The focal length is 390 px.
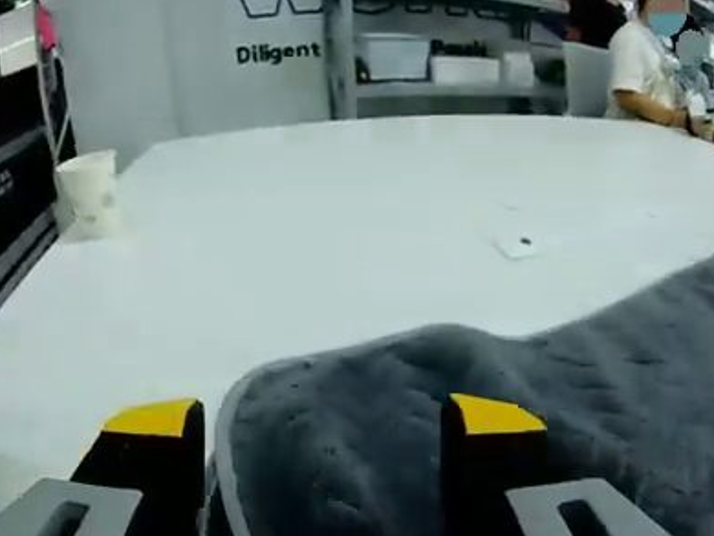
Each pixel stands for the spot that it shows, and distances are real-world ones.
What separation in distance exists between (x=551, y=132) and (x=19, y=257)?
7.679ft

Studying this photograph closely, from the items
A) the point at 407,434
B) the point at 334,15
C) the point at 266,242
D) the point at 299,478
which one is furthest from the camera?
the point at 334,15

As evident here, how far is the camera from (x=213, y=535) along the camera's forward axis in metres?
0.116

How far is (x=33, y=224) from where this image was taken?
1.629 meters

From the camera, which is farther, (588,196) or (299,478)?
(588,196)

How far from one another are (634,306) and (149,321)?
0.352 meters

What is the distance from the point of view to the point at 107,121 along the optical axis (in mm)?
1858

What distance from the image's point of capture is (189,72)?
1.992m

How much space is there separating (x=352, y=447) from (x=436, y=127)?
73.4cm

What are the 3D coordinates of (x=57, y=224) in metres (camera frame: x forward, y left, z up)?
(1.879, 1.850, 0.232)

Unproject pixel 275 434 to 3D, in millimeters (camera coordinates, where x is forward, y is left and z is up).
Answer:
(157, 34, -74)

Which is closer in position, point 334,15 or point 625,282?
point 625,282

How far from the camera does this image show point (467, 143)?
64.1cm

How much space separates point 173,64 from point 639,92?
240.1cm

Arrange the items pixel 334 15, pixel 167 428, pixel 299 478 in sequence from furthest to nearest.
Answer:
pixel 334 15 → pixel 299 478 → pixel 167 428

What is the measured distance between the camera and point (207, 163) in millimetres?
583

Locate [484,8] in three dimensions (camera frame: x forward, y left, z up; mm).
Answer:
(2223, -966, 1820)

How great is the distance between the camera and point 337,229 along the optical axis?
1.192 feet

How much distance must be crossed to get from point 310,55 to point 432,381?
95.99 inches

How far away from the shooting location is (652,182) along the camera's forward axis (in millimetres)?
491

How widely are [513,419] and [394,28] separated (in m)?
2.642

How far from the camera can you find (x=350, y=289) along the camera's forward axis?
11.05 inches

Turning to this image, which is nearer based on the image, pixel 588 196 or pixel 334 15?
pixel 588 196
